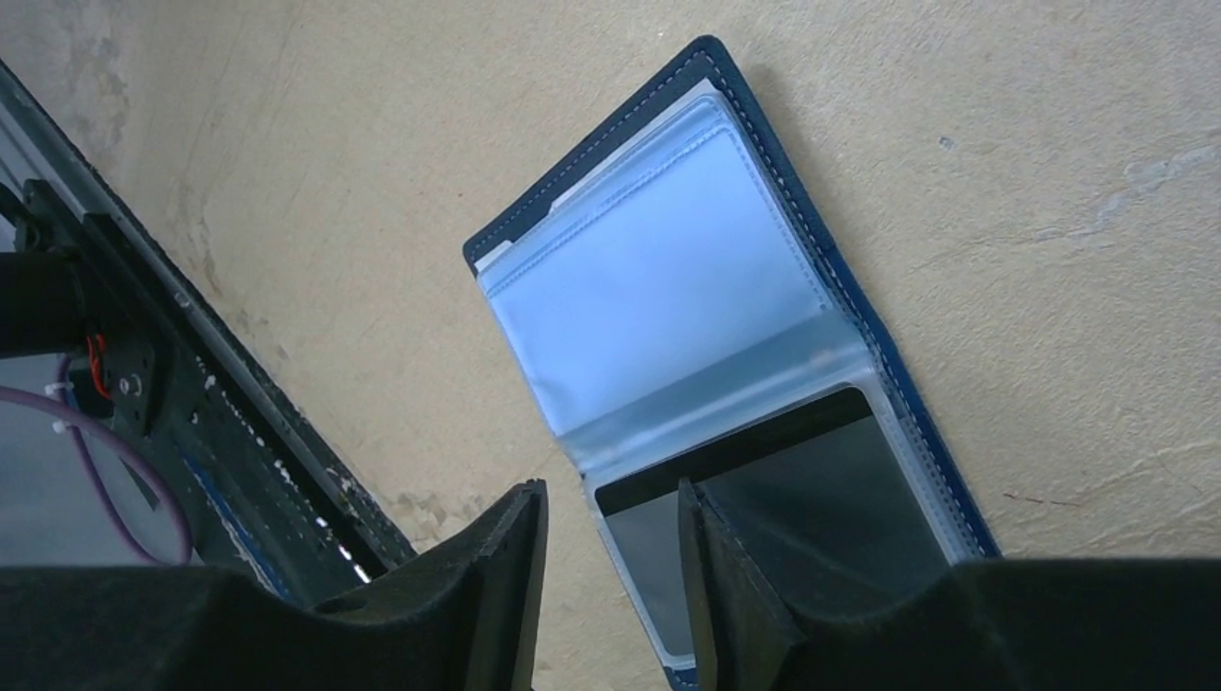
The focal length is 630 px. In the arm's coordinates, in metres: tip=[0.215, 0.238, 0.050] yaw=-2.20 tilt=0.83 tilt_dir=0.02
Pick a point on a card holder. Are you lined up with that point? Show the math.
Card holder: pixel (701, 344)
Spot straight below the gripper: (671, 434)
Error right in the picture ≈ 0.009 m
Error up in the picture ≈ 0.026 m
Picture right, in the arm's axes = (cos(yaw), sin(yaw)) = (cos(-2.20), sin(-2.20)) = (-0.589, -0.808)
Picture up, in the arm's axes = (-sin(yaw), cos(yaw)) = (0.808, -0.589)
Move = error right × picture right + error up × picture up = 0.009 × (-0.589, -0.808) + 0.026 × (0.808, -0.589) = (0.016, -0.023) m
Target = tip + move = (0.215, 0.238) + (0.016, -0.023) = (0.231, 0.215) m
Length of the move = √(0.016² + (-0.023)²) = 0.028 m
Lined up (within 0.02 m)? 0.028 ≥ 0.02, so no
